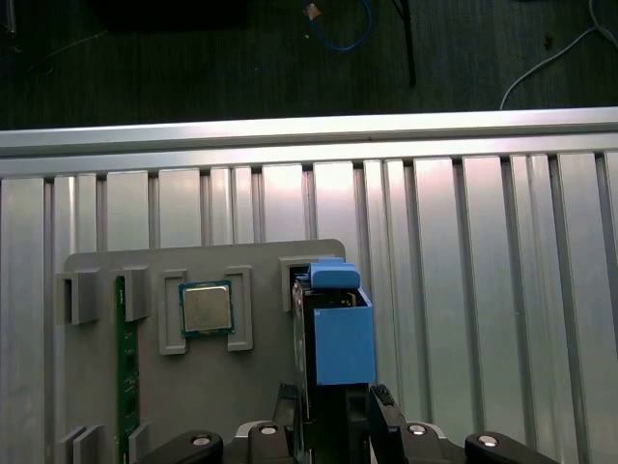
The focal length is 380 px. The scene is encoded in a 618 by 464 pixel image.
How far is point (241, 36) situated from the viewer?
114.6 centimetres

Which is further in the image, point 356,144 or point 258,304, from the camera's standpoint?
point 356,144

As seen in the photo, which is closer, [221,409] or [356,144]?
[221,409]

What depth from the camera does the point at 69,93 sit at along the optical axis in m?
1.11

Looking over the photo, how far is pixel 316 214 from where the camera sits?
0.29 m

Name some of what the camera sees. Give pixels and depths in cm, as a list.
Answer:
- holder (141, 280): 26.3 cm
- processor chip (205, 307): 26.3 cm
- disk (333, 330): 12.8 cm
- memory stick (126, 367): 25.4 cm

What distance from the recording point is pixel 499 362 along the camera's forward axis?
288 millimetres

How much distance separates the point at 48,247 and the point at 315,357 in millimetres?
250

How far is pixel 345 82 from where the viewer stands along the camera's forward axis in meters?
1.15

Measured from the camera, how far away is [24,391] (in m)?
0.27

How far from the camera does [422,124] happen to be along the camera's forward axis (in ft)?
0.98

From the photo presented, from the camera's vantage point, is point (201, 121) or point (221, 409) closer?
point (221, 409)

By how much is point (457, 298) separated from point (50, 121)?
124.6cm

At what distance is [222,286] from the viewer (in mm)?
265

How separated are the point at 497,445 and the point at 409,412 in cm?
20.4

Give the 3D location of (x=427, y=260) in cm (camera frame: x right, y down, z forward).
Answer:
(9.1, 1.9, 29.3)

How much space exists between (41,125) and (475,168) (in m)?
1.24

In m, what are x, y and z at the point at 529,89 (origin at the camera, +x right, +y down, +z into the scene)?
(0.688, -0.458, 1.180)
